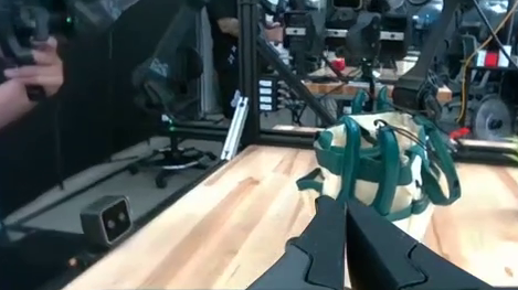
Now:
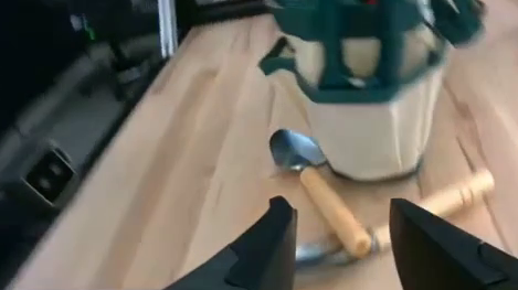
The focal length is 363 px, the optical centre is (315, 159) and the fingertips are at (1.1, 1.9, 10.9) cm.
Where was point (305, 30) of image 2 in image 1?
[333, 167]
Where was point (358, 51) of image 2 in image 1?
[364, 188]
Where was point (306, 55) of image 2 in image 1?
[331, 183]
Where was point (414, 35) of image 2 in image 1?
[404, 188]
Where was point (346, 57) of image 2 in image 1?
[356, 190]
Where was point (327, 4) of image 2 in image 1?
[351, 155]
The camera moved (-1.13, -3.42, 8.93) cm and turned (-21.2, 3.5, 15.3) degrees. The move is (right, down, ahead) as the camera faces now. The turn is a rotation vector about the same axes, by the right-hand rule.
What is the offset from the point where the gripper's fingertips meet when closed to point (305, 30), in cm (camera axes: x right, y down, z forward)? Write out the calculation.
In image 1: (333, 167)
Lens distortion: small
Without the rotation = (333, 167) rotated by (21.2, -3.5, -15.3) degrees = (294, 27)
Disparity in x = 294 - 305 = -11 px
Pixels from centre = 294 - 315 = -21 px
Depth = (focal length * move right - pixels from centre * move ahead) / disparity = (363 * (-1.13) - (-21) * 8.93) / (-11) = (-410.19 - (-187.53)) / (-11) = -222.66 / (-11) = 20.2 cm
Right of the camera = (x - centre x) * depth / focal length = (305 - 315) * 20.2 / 363 = -0.6 cm
Down from the camera = (y - centre y) * depth / focal length = (30 - 159) * 20.2 / 363 = -7.2 cm
From the fingertips = (right, down, depth) - fingertips = (-0.6, -7.2, 20.2) - (1.1, 1.9, 10.9) = (-1.7, -9.1, 9.3) cm
Between the fingers? no
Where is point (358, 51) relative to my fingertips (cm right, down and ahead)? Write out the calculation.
In image 1: (364, 188)
Lens distortion: small
Without the rotation = (364, 188) rotated by (21.2, -3.5, -15.3) degrees = (331, 41)
Disparity in x = 331 - 358 = -27 px
Pixels from centre = 331 - 315 = 16 px
Depth = (focal length * move right - pixels from centre * move ahead) / disparity = (363 * (-1.13) - 16 * 8.93) / (-27) = (-410.19 - 142.88) / (-27) = -553.07 / (-27) = 20.5 cm
Right of the camera = (x - centre x) * depth / focal length = (358 - 315) * 20.5 / 363 = 2.4 cm
Down from the camera = (y - centre y) * depth / focal length = (51 - 159) * 20.5 / 363 = -6.1 cm
From the fingertips = (right, down, depth) - fingertips = (2.4, -6.1, 20.5) - (1.1, 1.9, 10.9) = (1.3, -8.0, 9.6) cm
Between the fingers? no
